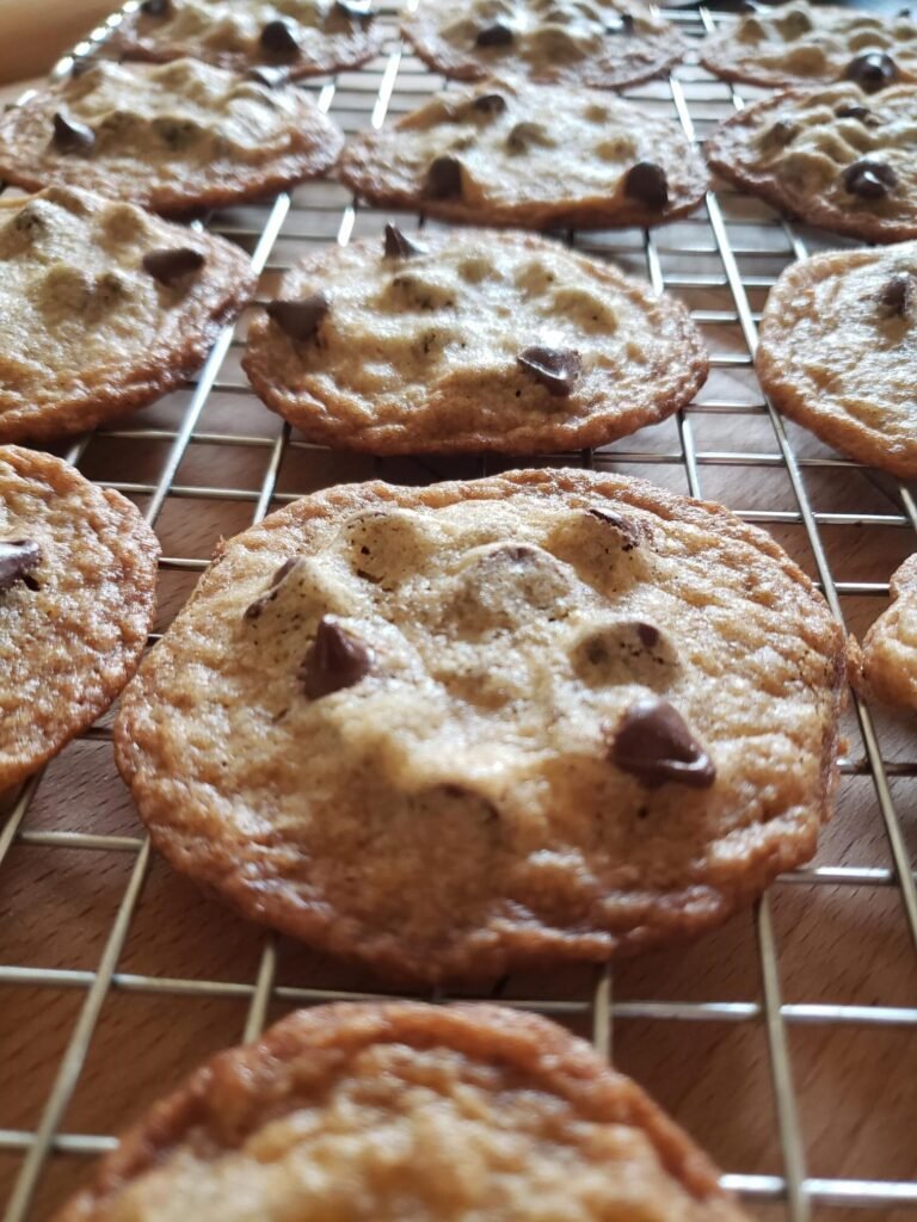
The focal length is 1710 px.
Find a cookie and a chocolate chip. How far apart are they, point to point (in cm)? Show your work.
Cookie: at (492, 720), depth ~ 17.4 cm
Chocolate chip: at (660, 747), depth ~ 16.8 cm
Difference in the image plane ~ 1.7 cm
Depth difference = 17.4 - 16.8 = 0.6 cm
Total distance = sqrt(difference in the image plane**2 + depth difference**2) = sqrt(1.7**2 + 0.6**2) = 1.8 cm
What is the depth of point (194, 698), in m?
0.182
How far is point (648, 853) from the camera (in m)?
0.167
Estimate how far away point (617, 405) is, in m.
0.224
